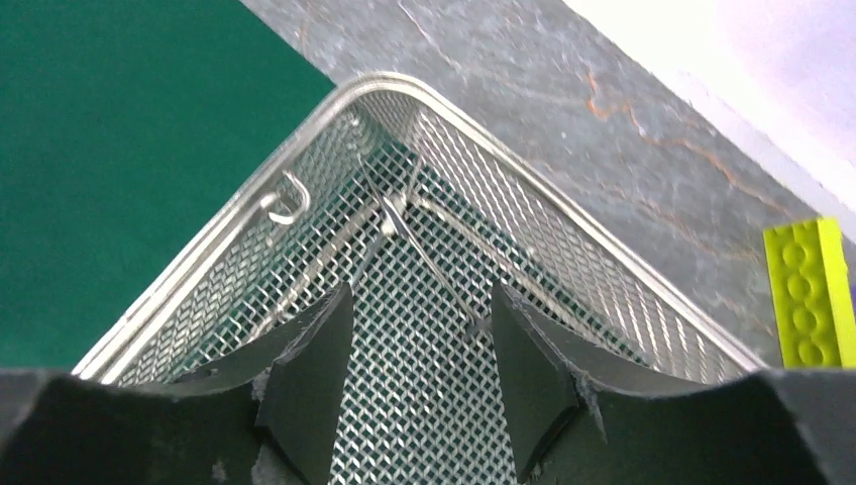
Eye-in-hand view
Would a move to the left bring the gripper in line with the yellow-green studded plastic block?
no

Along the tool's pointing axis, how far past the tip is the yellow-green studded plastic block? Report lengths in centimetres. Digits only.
4.3

